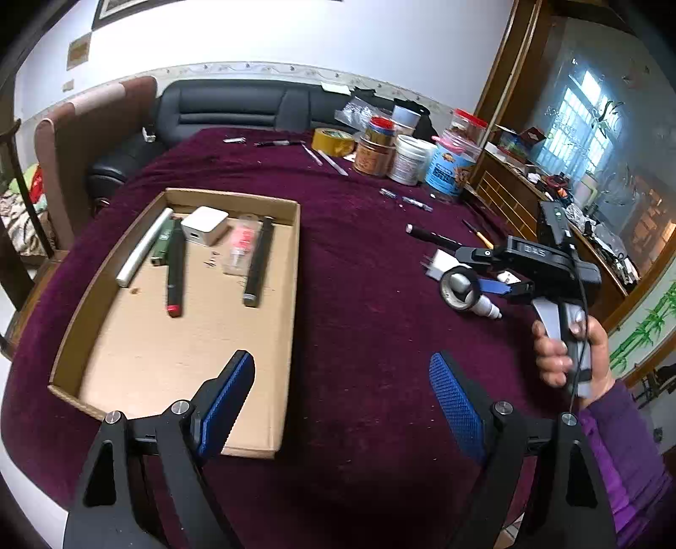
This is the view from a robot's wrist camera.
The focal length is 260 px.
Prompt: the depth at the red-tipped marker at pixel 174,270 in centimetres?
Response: 22.9 centimetres

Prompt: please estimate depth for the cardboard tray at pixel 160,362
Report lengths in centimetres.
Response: 17.7 centimetres

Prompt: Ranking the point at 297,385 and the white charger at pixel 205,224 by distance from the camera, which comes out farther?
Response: the white charger at pixel 205,224

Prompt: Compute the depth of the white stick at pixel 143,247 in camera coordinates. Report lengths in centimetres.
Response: 23.8 centimetres

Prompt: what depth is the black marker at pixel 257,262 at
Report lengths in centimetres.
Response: 27.1 centimetres

